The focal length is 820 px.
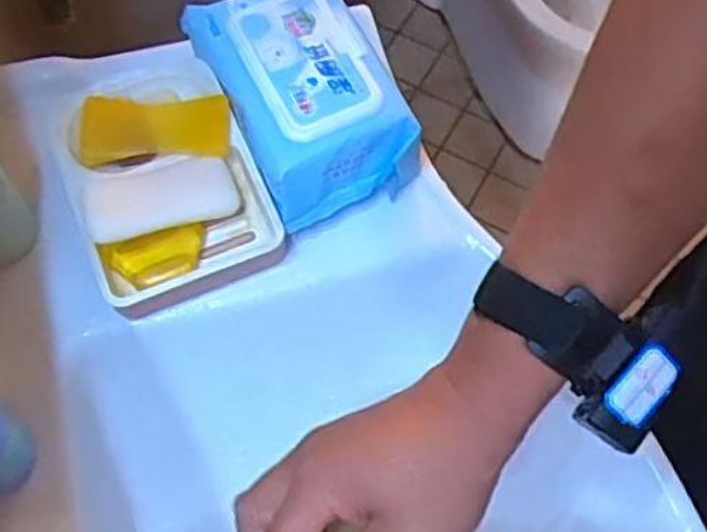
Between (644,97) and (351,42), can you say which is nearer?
(644,97)

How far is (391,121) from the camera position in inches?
21.90

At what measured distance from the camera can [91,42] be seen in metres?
1.31

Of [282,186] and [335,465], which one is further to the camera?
[282,186]

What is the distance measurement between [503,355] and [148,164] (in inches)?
12.84

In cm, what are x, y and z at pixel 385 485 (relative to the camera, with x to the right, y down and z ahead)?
(1.4, 9.5, 35.6)

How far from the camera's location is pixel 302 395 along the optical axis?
0.64 metres

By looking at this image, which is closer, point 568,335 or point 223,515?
point 568,335

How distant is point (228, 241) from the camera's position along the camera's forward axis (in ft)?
1.93

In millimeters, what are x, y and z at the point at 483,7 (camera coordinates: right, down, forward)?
(246, -486, 1540)

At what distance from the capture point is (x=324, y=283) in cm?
59.3

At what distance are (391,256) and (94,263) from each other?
0.21 m

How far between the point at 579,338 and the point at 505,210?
4.018 feet

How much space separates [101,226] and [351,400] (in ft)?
0.78

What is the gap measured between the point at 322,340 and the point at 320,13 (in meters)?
0.24

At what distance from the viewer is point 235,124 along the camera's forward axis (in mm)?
585

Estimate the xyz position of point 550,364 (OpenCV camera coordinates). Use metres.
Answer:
(0.086, 0.043, 0.356)

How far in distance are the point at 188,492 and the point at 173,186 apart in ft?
0.76

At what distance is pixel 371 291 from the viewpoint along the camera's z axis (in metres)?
0.61

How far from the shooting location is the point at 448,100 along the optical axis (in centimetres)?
162.0

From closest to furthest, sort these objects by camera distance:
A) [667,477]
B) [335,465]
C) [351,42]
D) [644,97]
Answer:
[644,97] → [335,465] → [667,477] → [351,42]

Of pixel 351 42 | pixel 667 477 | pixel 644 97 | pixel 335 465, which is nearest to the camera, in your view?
pixel 644 97

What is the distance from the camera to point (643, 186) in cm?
34.0
